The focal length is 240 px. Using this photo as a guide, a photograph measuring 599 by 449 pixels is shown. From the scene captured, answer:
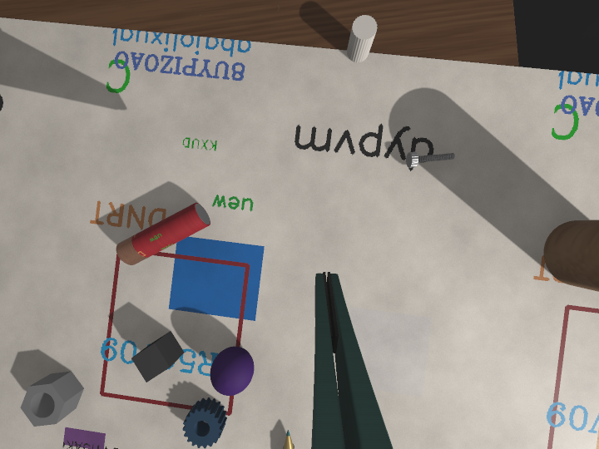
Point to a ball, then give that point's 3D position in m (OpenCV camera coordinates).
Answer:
(231, 371), at (-0.048, 0.105, 0.175)

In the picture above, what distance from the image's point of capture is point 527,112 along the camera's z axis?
0.197 meters

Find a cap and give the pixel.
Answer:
(361, 38)

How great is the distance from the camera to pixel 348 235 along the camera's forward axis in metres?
0.202

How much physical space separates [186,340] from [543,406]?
0.295 meters

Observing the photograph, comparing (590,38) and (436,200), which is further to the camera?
(590,38)

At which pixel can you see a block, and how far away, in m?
(158, 357), 0.186 m

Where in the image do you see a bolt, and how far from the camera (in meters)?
[414, 159], 0.189 meters

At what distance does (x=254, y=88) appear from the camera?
0.674 ft

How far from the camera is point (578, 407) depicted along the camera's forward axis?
0.195m

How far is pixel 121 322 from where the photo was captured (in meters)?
0.209

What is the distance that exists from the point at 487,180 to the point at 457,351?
0.461 feet

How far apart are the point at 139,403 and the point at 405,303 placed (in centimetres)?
24.0

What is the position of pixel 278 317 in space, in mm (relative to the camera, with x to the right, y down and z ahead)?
(-18, 77, 204)

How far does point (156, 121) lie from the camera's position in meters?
0.209

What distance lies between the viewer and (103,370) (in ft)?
0.688

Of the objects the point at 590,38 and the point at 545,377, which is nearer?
the point at 545,377

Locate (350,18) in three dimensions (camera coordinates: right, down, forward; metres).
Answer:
(0.043, -0.171, 0.203)

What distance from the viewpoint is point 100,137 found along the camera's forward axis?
8.28 inches

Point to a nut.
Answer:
(44,405)

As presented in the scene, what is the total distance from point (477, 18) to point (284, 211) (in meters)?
0.223

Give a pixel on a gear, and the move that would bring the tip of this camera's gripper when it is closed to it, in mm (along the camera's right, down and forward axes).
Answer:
[201,428], offset (-91, 143, 98)
